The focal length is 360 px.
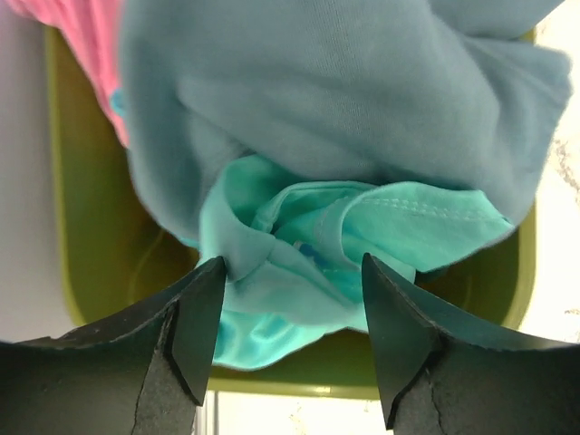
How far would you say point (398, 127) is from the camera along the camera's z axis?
133 millimetres

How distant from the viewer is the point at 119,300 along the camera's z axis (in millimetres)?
257

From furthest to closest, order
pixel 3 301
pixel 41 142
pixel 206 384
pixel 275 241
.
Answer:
pixel 41 142 > pixel 3 301 > pixel 275 241 > pixel 206 384

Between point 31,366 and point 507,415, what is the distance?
0.07 m

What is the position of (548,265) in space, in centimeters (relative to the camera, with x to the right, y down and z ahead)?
(23.5, 4.4, 32.5)

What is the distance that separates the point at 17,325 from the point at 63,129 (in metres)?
0.13

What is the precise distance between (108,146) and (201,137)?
0.15 metres

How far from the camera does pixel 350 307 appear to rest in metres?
0.15

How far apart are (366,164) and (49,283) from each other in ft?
0.77

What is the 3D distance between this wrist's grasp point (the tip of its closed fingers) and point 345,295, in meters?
0.03

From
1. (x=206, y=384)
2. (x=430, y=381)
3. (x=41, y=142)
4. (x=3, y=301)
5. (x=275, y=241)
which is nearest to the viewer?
(x=430, y=381)

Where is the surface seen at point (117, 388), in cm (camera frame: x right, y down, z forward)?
(-3.0, 2.8, 5.9)

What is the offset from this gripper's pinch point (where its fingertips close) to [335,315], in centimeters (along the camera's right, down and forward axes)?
(1.9, 2.2, 0.0)

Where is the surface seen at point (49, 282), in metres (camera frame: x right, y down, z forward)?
(-0.171, 0.044, 0.245)

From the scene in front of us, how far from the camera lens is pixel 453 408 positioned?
64 millimetres

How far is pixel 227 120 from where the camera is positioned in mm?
142

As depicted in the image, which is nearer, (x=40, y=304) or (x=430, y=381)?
(x=430, y=381)

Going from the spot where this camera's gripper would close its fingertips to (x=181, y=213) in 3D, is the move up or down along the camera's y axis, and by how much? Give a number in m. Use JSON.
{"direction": "up", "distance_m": 0.021}

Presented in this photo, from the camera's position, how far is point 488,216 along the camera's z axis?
136 mm

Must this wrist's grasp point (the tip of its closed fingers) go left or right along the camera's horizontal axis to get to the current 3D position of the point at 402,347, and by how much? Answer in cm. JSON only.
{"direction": "right", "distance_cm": 2.9}

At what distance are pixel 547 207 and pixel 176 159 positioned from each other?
1.088ft

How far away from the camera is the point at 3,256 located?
0.21m

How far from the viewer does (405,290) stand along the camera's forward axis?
0.332ft

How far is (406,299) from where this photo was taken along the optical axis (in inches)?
3.72

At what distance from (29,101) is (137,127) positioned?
146 millimetres

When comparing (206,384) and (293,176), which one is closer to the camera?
(206,384)

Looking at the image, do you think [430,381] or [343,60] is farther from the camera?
[343,60]
